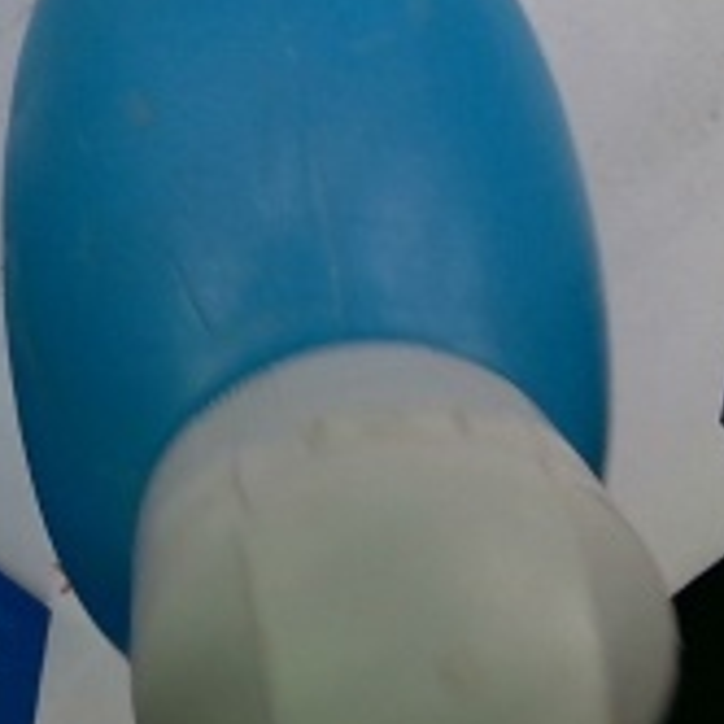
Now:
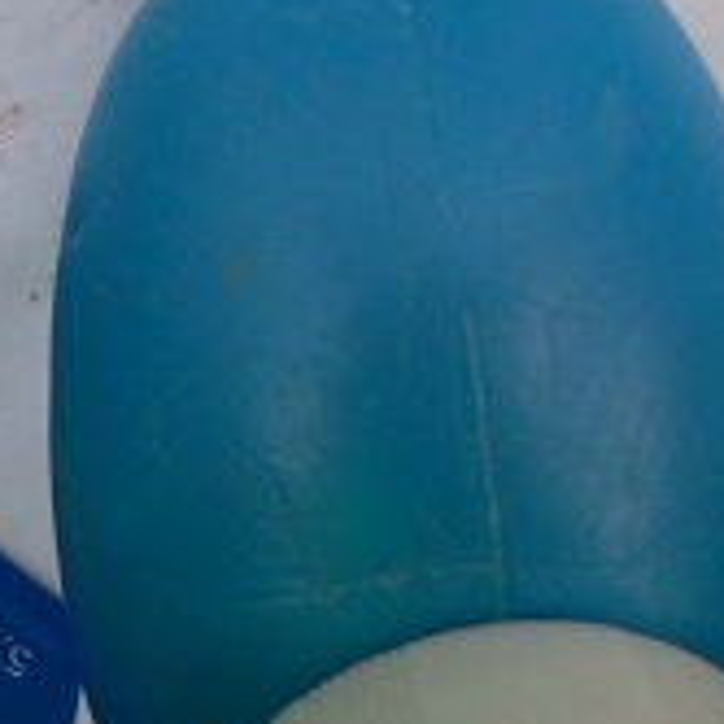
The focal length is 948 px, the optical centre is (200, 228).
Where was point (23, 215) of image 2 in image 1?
out of view
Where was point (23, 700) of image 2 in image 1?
out of view
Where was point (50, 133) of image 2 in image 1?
out of view
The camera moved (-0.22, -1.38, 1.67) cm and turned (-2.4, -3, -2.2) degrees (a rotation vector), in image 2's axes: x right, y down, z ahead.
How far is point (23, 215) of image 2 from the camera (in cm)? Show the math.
Same point in image 1: out of view, so can't triangulate
Estimated depth: about 22.6 cm
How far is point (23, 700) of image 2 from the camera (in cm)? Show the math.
Same point in image 1: out of view, so can't triangulate
Estimated depth: about 22.9 cm
